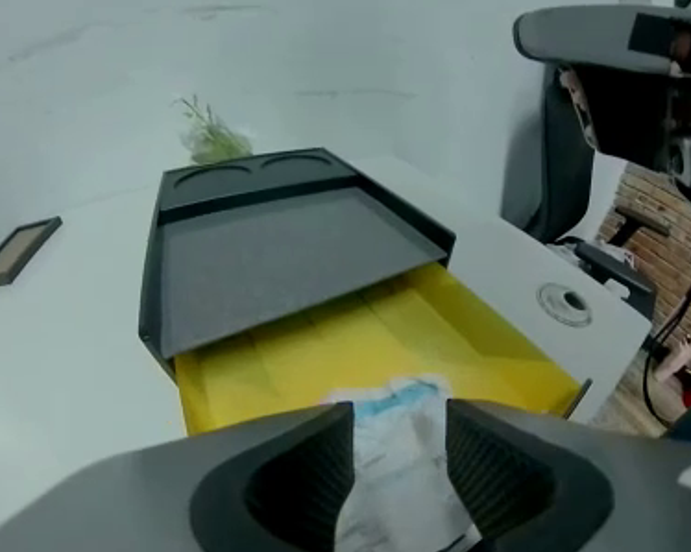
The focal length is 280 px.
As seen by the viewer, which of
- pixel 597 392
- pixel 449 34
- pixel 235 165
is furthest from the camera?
pixel 449 34

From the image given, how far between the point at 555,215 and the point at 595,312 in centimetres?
77.1

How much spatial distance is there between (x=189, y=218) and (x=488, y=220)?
38.4 cm

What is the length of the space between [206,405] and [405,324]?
0.15 meters

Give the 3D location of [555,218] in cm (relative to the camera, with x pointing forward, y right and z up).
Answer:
(79.4, 73.1, 20.5)

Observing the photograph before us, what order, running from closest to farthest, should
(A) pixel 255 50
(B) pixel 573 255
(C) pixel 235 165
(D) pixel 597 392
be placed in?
(D) pixel 597 392 → (C) pixel 235 165 → (A) pixel 255 50 → (B) pixel 573 255

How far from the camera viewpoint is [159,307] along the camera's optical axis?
16.5 cm

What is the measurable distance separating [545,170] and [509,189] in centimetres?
18.5

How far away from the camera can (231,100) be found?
0.46 meters

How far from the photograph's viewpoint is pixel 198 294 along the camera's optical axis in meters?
0.18

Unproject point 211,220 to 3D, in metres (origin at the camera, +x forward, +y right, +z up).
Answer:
(0.242, -0.120, 0.048)

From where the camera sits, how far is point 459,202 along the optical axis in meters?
0.43

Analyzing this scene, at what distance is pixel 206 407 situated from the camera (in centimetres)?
16.6

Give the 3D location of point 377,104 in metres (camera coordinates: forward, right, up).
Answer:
(0.558, 0.060, 0.383)

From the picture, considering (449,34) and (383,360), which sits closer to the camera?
(383,360)

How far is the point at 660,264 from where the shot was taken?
2.996 ft

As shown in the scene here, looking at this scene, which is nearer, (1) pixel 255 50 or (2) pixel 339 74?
(1) pixel 255 50

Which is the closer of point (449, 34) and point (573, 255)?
point (449, 34)

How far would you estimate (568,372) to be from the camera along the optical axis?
18.0 cm

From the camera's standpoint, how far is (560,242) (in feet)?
3.25

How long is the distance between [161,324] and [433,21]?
0.72m

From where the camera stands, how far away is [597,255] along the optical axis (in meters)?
0.53

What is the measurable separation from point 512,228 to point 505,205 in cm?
72.0
